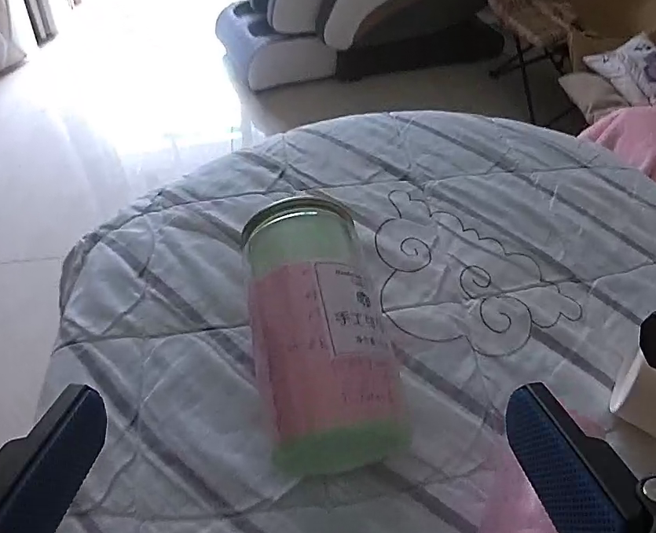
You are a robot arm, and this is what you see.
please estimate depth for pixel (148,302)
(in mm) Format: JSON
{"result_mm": 286}
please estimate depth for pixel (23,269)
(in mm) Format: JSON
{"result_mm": 1168}
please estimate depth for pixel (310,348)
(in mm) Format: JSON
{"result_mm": 207}
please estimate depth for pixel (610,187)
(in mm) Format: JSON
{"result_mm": 364}
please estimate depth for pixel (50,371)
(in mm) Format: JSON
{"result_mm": 257}
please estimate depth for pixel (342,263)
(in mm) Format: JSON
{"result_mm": 236}
